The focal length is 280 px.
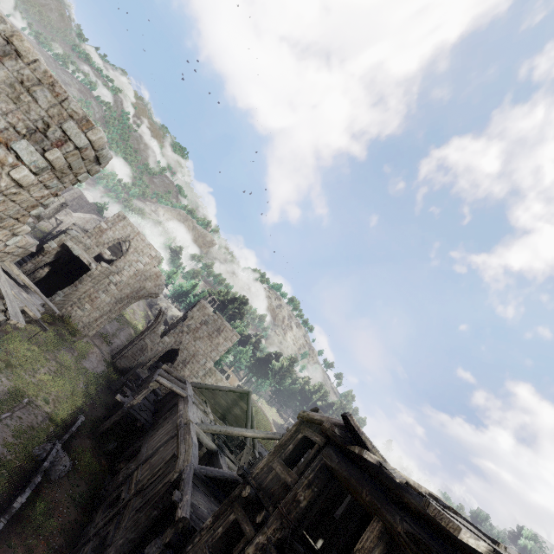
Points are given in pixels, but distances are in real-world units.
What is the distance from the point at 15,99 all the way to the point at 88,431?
18.6 metres

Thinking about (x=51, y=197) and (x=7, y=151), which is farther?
(x=51, y=197)

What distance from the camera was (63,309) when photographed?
87.0ft

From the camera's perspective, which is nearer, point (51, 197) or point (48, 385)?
point (51, 197)

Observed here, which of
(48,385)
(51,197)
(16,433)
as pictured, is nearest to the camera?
(51,197)

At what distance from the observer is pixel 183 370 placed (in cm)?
3055

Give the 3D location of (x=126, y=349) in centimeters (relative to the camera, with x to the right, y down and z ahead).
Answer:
(-1546, 744, 2852)

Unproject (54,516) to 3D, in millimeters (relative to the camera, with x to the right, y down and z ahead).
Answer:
(-9493, 10193, 11797)

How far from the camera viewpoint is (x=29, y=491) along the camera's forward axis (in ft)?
35.3

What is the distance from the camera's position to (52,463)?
13.4 m

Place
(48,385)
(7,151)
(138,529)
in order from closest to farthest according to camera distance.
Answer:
(7,151)
(138,529)
(48,385)

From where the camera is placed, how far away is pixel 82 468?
14.7 m

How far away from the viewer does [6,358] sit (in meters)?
16.4

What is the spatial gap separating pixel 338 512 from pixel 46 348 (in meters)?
28.2

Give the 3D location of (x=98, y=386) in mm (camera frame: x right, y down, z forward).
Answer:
(-14550, 8913, 22547)

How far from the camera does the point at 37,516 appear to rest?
10727mm

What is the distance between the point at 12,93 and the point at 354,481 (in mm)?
12222

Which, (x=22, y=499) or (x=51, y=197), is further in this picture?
(x=22, y=499)

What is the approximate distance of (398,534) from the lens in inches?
193

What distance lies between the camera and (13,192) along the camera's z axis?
23.6ft

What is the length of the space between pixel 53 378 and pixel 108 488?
28.2 feet

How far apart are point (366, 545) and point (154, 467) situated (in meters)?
11.6

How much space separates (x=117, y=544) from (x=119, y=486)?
485 cm
